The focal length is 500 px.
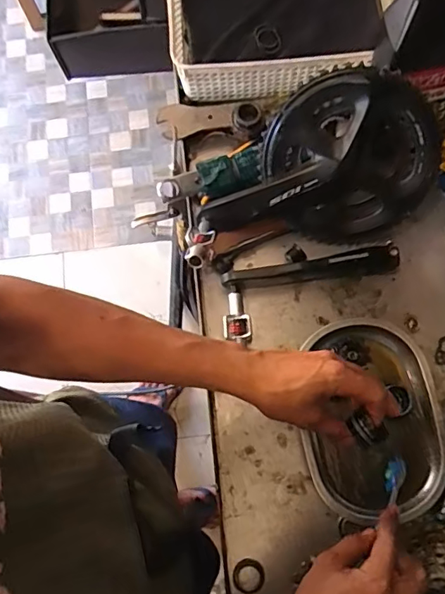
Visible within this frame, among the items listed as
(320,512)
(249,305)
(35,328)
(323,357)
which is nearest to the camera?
(35,328)

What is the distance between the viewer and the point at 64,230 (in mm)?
1581

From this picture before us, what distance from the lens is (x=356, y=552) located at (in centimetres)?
43.6

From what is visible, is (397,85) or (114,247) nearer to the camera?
(397,85)

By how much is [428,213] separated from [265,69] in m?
0.268

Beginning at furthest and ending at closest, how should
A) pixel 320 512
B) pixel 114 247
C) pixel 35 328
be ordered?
pixel 114 247, pixel 320 512, pixel 35 328

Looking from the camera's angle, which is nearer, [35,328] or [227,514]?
[35,328]

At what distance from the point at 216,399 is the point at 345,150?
1.004 ft

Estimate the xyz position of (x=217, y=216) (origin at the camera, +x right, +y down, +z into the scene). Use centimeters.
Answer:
(-0.5, -9.3, 58.8)

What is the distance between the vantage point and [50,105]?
5.609ft

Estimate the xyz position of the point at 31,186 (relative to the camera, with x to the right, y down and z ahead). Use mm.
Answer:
(-604, -347, 1632)

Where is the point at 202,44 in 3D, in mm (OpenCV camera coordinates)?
(-26, -347, 715)

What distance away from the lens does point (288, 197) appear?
0.574m

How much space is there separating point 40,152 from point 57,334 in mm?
1448

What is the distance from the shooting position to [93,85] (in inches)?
67.31

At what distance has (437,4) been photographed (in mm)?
440

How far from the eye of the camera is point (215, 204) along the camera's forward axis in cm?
59.2

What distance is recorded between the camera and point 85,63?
3.768ft

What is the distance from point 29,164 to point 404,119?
1.414 metres

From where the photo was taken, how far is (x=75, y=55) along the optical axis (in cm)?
112.8

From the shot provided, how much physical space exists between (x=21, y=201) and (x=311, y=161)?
130.2cm

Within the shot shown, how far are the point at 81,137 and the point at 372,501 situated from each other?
1489 millimetres

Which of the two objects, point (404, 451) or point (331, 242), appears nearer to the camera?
point (404, 451)
